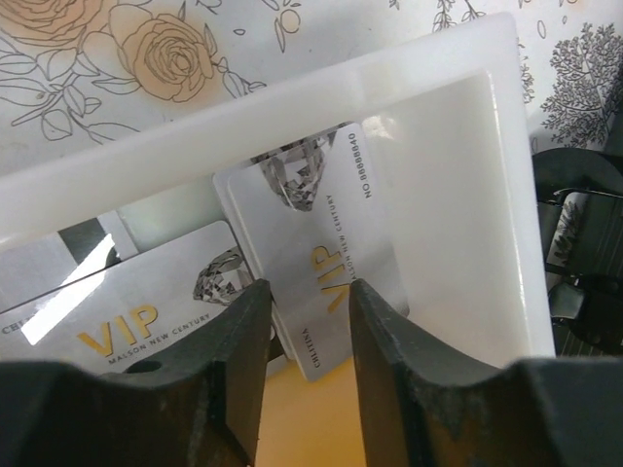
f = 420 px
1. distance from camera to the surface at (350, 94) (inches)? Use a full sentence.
The range from the camera to the surface at (350, 94) is 3.6 in.
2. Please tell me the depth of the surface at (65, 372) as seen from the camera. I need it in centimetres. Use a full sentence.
The camera sees the surface at (65, 372) at a depth of 3.4 cm.
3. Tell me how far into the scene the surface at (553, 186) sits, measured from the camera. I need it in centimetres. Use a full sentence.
The surface at (553, 186) lies at roughly 18.1 cm from the camera.
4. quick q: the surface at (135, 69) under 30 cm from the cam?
yes
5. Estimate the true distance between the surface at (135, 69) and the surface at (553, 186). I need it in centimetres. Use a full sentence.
Measured in 3D, the distance from the surface at (135, 69) to the surface at (553, 186) is 17.1 cm.
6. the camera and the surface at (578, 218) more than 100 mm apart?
yes
